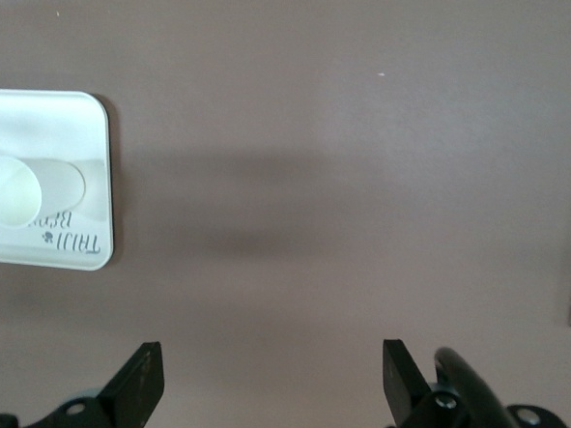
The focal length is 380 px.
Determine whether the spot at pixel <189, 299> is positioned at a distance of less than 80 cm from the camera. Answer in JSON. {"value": true}
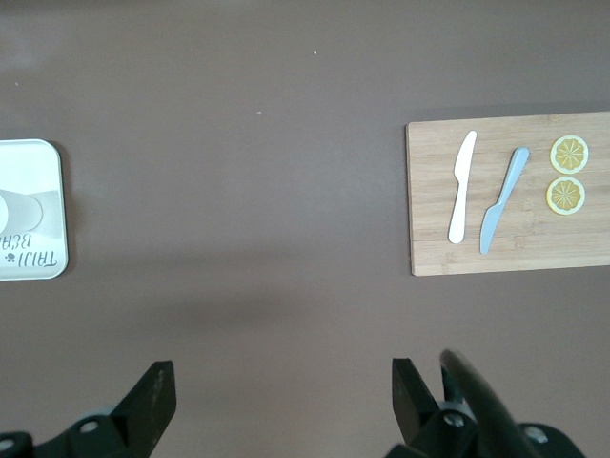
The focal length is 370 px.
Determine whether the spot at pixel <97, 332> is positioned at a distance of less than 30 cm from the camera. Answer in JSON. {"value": false}
